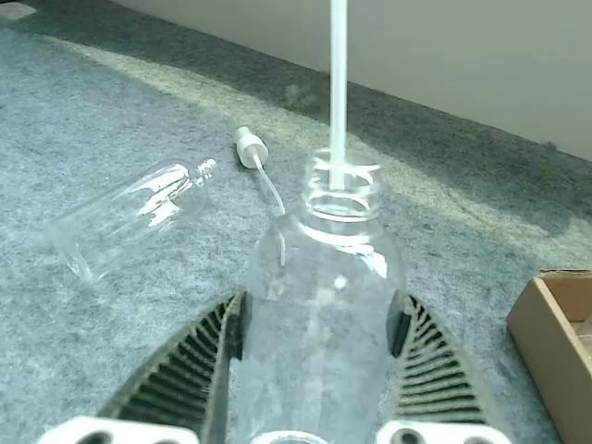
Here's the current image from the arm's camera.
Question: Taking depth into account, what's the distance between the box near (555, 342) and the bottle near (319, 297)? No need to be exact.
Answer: around 15 cm

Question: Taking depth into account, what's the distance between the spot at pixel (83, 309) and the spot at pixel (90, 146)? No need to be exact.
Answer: around 16 cm

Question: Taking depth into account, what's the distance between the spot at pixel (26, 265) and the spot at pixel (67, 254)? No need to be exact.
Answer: around 2 cm

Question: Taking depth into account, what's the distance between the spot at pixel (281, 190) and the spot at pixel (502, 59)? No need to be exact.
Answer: around 24 cm

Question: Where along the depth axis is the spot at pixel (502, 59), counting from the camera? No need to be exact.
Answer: around 39 cm

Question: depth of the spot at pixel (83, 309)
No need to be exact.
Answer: around 23 cm

